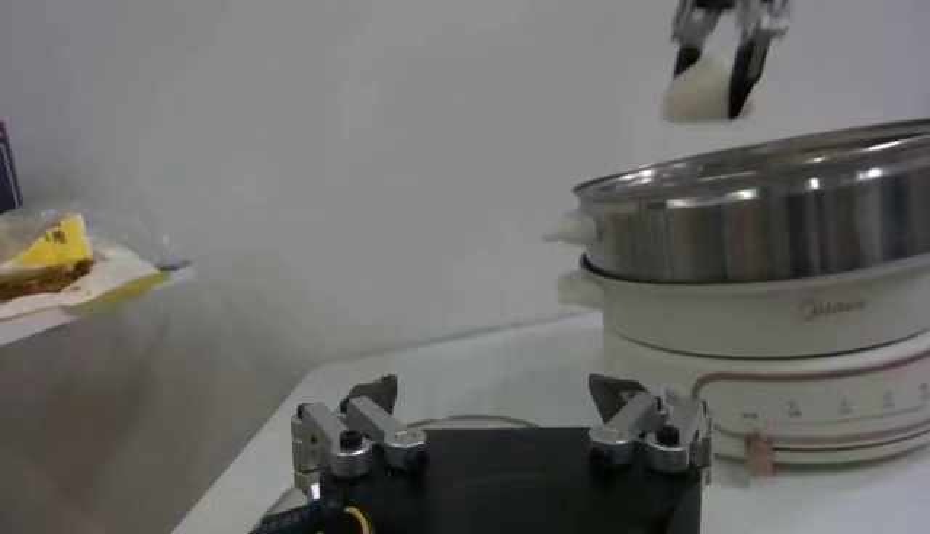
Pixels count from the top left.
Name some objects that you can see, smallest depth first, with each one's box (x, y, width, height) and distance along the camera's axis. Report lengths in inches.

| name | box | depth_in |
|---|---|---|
| stainless steel steamer pot | [574, 120, 356, 164] | 11.4 |
| white electric cooker | [555, 120, 375, 343] | 12.1 |
| yellow food package | [0, 213, 93, 60] | 19.8 |

